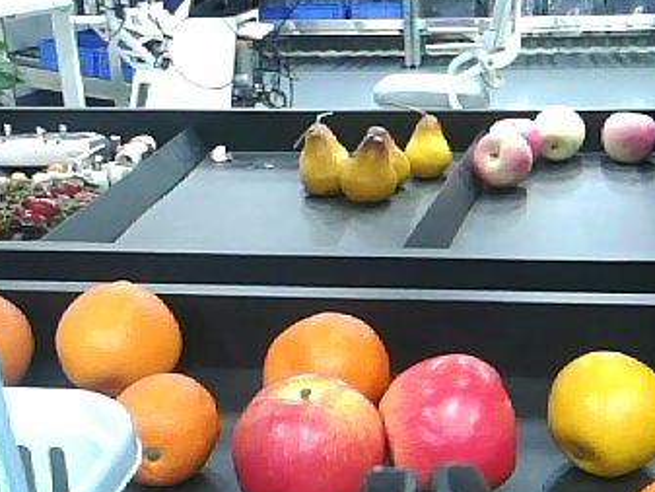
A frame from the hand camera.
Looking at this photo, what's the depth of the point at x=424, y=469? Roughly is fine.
57 centimetres

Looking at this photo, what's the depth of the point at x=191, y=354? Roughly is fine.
83 centimetres

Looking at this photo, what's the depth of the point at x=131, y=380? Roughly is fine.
75 centimetres

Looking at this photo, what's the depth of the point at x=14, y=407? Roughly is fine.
46 centimetres

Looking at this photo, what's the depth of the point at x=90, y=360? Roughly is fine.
74 centimetres

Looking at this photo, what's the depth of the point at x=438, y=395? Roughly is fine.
58 centimetres

